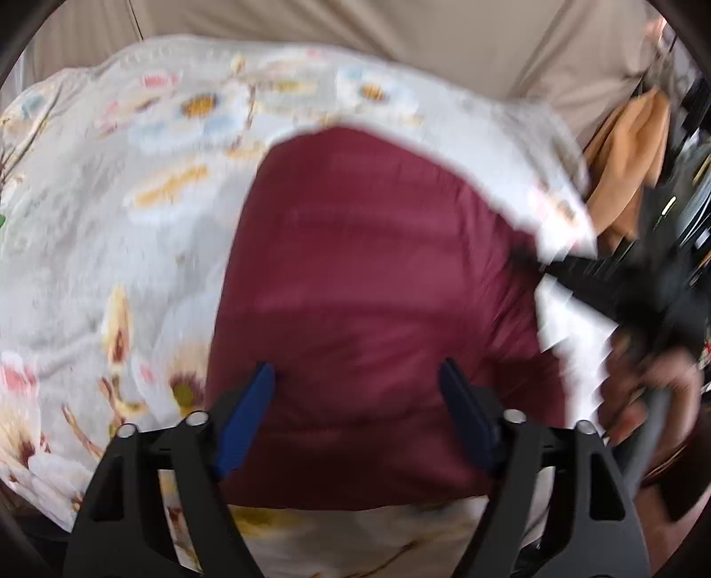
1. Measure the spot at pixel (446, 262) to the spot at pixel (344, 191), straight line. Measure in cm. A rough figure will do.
8 cm.
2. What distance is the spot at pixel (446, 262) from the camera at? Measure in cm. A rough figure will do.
17 cm.
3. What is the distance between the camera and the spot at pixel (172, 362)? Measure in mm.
181 mm.
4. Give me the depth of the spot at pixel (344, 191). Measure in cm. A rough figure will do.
17 cm.
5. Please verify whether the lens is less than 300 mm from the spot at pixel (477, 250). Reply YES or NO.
YES.
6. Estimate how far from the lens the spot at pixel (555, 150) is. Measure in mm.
492 mm.
